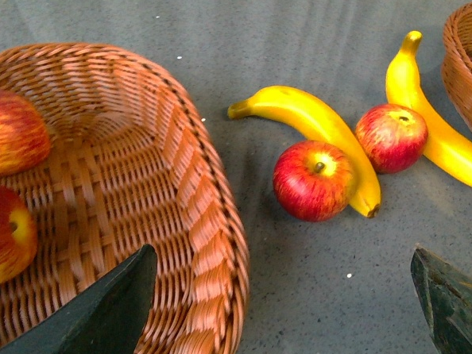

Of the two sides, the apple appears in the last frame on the right.
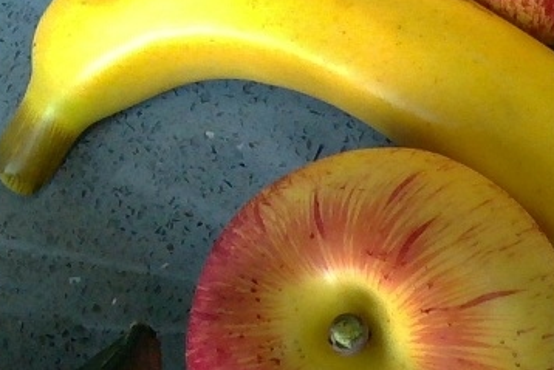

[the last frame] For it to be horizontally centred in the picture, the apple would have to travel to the left.
